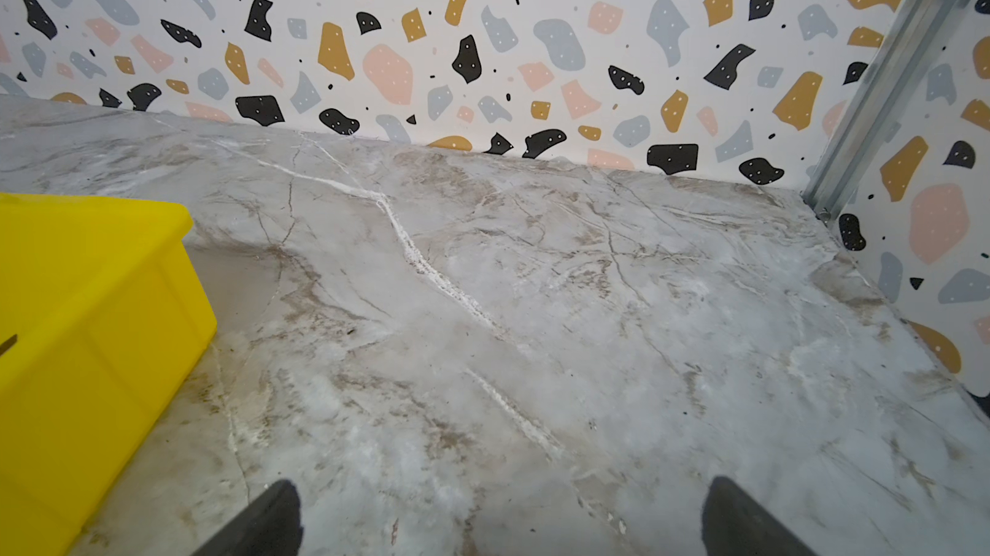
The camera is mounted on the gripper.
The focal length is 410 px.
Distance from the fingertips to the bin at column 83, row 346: 17.6 centimeters.
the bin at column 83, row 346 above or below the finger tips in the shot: Above.
